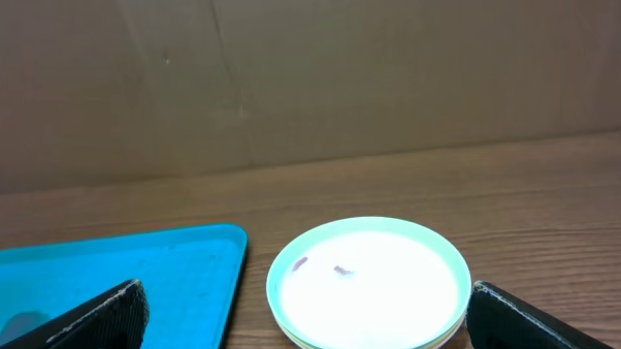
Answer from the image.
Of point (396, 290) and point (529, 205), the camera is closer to point (396, 290).
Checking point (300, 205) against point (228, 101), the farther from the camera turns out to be point (228, 101).
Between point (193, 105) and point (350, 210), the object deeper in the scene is point (193, 105).
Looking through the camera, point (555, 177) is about 45.6 centimeters away.
